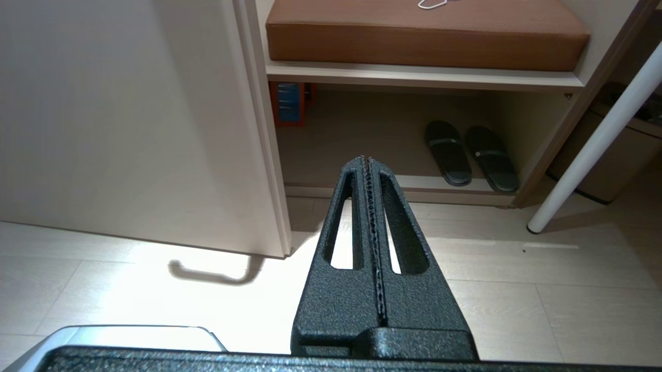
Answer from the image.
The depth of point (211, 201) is 75.3 cm.
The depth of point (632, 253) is 90.4 cm.
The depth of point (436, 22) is 70.4 cm.
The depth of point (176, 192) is 74.9 cm.
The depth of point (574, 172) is 77.7 cm.
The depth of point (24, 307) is 81.3 cm.
